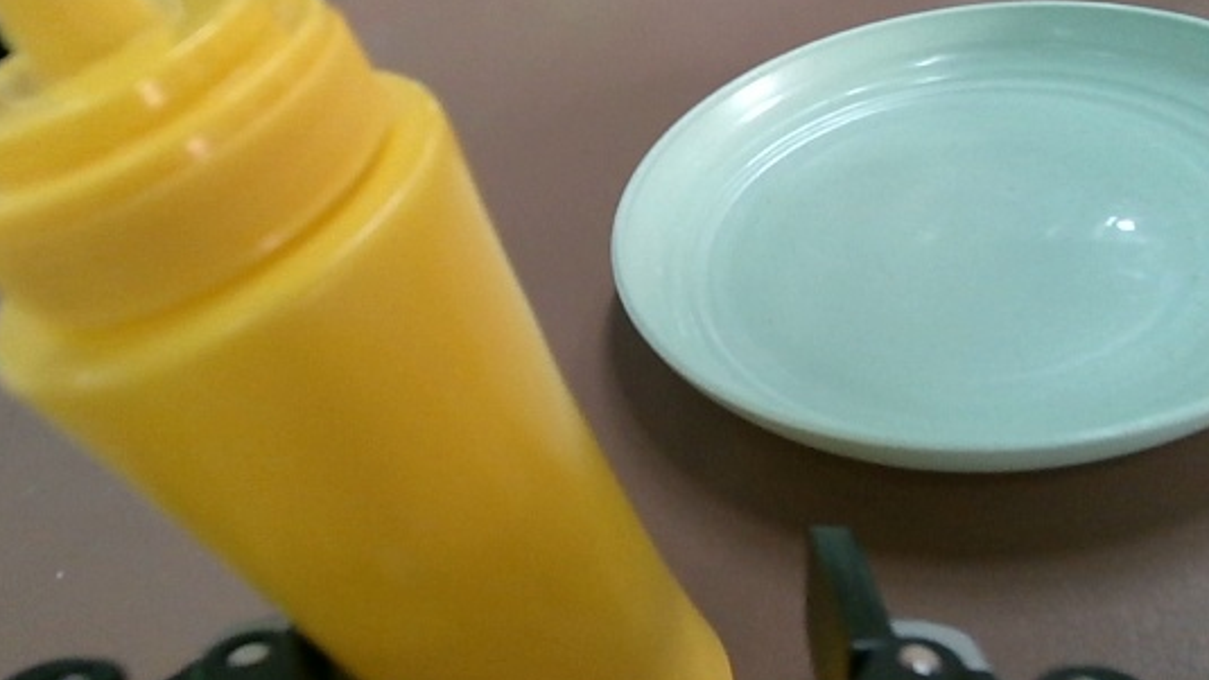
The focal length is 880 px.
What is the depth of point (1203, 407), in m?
0.15
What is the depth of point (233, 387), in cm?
7.2
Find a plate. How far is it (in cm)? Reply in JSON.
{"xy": [1002, 233], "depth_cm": 24.4}
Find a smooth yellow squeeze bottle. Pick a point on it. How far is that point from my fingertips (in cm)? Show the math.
Where the fingertips would meet: pixel (616, 561), depth ≈ 16.4 cm
Smooth yellow squeeze bottle: pixel (224, 227), depth ≈ 6.8 cm
Forward = object depth - fingertip depth = 6.8 - 16.4 = -9.6 cm
Right of the fingertips ≈ -2.4 cm
Down from the fingertips ≈ -6.1 cm
Straight-line distance = √(forward² + right² + down²) = √((-9.6)² + (-2.4)² + (-6.1)²) = 11.6 cm
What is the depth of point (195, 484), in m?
0.08
